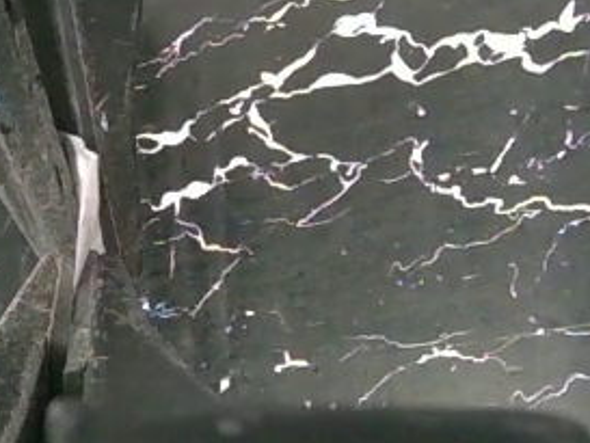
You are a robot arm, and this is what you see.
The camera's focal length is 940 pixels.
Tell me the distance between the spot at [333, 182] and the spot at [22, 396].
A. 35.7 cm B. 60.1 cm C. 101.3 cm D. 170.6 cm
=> A
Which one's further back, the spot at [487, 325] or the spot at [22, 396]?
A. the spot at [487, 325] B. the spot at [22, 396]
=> A
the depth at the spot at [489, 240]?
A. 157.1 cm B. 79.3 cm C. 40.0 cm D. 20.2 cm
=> C
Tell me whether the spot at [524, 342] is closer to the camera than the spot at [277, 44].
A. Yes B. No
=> A
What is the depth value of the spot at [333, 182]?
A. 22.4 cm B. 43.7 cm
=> B
